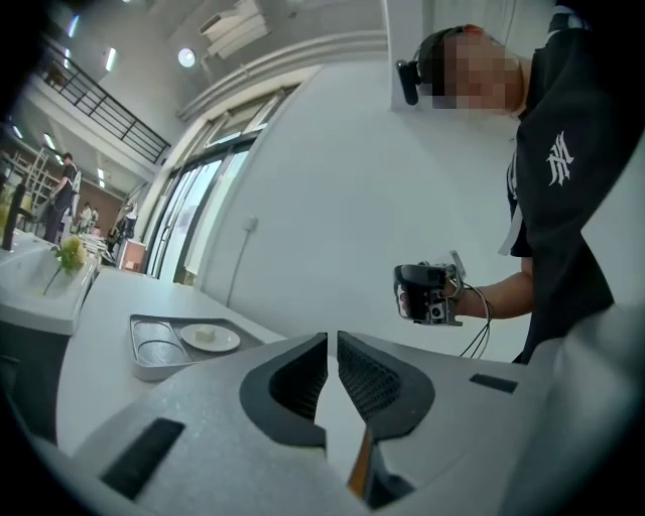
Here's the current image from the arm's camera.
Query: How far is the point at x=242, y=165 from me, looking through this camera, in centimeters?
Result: approx. 105.1 centimeters
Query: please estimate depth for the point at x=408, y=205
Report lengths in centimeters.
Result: approx. 72.6 centimeters
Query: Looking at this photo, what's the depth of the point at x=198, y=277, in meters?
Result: approx. 0.894 meters
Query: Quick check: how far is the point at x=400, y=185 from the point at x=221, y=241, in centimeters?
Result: approx. 119.6 centimeters
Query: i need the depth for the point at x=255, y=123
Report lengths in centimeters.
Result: approx. 159.9 centimeters
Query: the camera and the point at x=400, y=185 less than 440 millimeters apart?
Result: no
